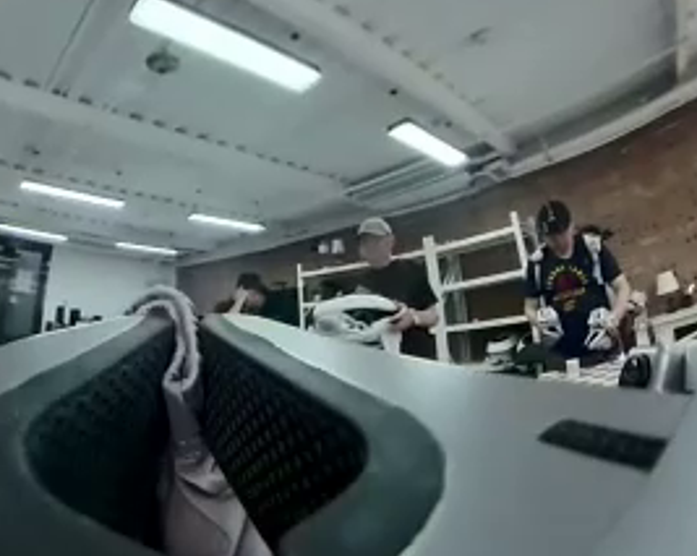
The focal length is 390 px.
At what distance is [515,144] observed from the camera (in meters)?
4.47

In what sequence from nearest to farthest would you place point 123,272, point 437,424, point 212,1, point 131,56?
point 437,424, point 212,1, point 131,56, point 123,272

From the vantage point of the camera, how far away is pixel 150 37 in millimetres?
1874

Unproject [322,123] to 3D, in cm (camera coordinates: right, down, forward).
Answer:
(-17.2, -132.1, 336.4)

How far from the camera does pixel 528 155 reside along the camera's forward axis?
4355mm

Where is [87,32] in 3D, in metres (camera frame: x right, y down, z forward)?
(-1.504, -1.423, 1.673)

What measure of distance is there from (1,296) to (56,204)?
1.57 metres

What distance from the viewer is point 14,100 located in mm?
1955

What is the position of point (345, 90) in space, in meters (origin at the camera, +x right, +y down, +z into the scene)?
(0.052, -1.403, 2.889)

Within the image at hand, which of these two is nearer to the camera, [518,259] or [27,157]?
[27,157]

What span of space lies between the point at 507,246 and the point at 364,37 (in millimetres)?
2968

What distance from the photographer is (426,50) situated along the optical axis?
8.586 ft

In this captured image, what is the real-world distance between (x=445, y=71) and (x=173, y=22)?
2215mm

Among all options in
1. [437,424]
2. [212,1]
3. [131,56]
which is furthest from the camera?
[131,56]

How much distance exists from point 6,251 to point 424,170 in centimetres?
529.1

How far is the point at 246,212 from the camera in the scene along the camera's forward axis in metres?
4.74

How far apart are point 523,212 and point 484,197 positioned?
1.567 ft

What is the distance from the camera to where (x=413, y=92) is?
2844 mm

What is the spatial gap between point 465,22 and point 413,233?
117.25 inches

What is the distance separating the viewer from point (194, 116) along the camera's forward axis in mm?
2908

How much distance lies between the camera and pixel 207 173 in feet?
12.87

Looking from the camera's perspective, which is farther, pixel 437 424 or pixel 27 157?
pixel 27 157

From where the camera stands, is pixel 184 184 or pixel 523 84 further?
pixel 184 184
